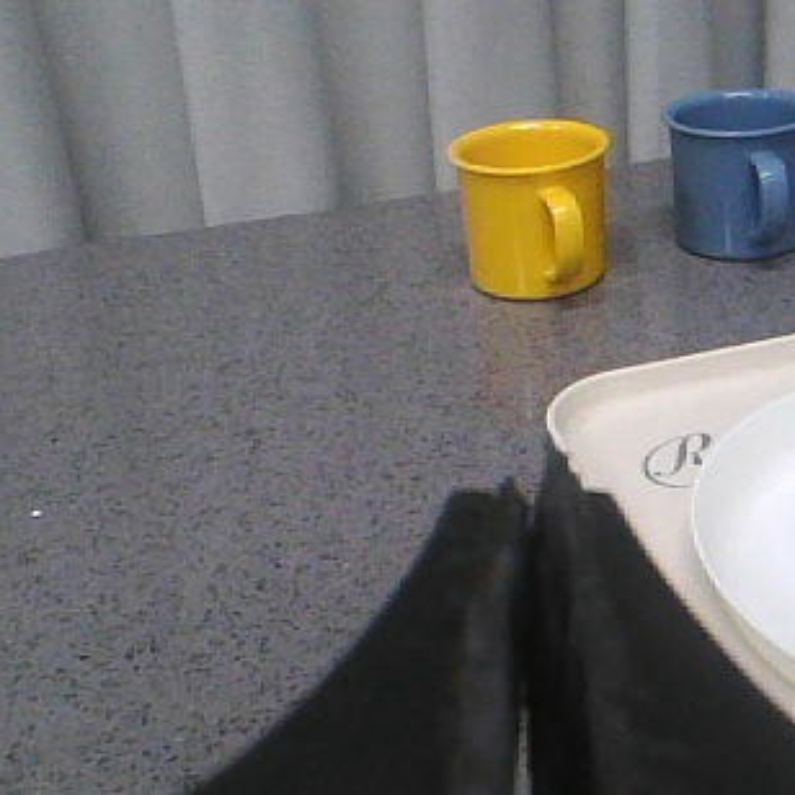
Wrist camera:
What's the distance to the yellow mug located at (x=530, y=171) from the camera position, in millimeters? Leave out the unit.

575

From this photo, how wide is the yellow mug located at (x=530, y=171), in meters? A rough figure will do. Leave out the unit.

0.07

